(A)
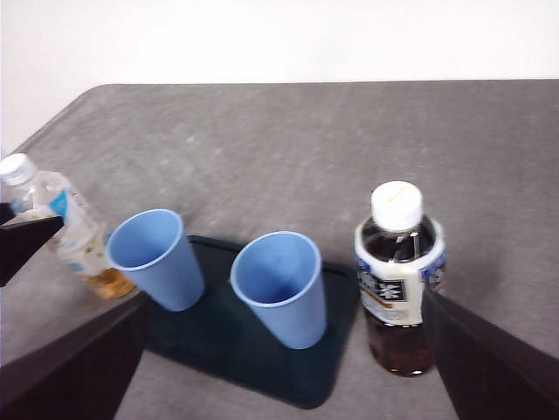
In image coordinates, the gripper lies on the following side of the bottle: left.
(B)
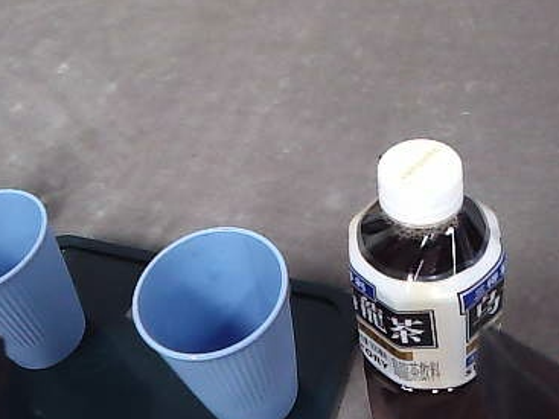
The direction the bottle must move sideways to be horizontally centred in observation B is left.
